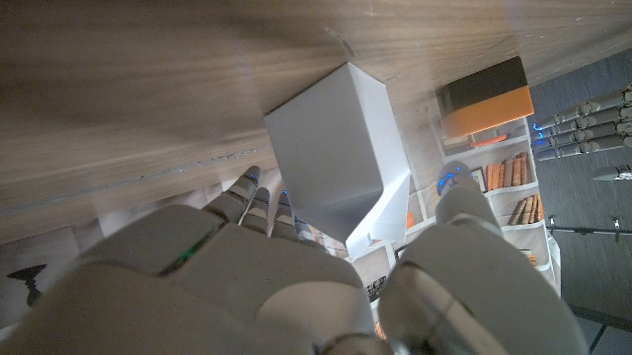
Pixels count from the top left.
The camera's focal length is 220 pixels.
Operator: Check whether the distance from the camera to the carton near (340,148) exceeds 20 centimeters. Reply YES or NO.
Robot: NO
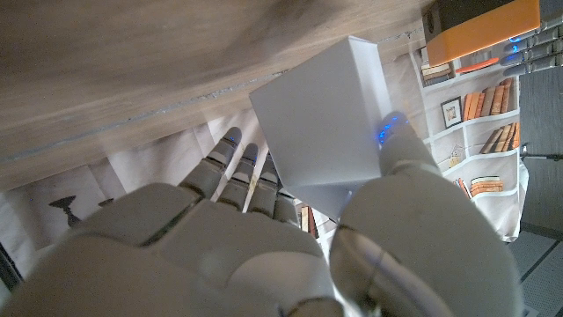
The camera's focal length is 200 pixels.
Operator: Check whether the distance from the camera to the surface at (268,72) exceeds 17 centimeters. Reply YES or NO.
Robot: YES
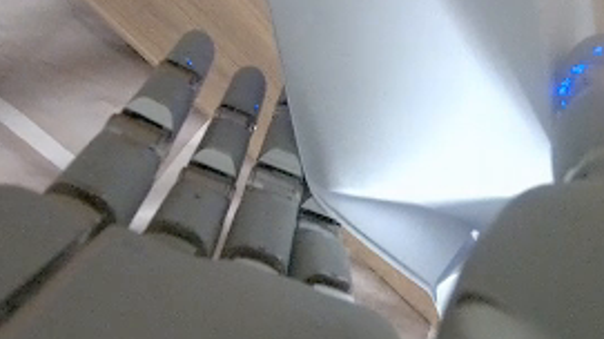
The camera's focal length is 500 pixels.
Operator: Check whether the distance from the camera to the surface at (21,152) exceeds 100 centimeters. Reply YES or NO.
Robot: NO
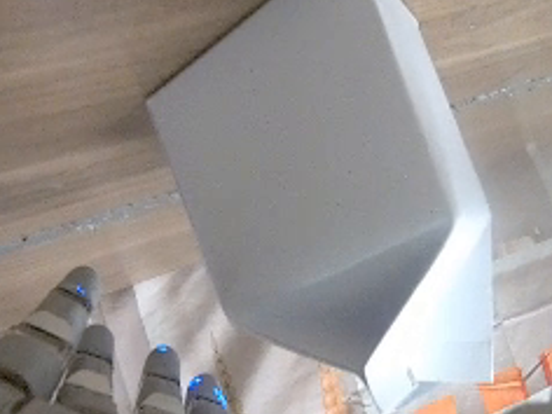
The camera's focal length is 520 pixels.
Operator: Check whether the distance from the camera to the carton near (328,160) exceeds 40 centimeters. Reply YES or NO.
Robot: NO
